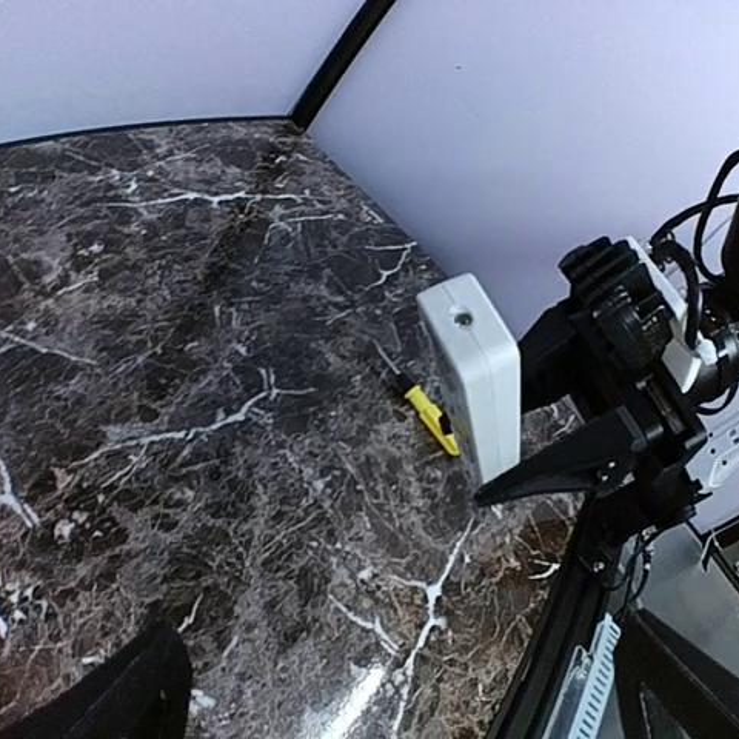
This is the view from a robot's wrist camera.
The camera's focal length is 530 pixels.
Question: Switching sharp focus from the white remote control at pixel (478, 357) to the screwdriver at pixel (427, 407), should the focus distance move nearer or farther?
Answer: Farther

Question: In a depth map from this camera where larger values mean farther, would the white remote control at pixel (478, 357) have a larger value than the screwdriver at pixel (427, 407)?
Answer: No

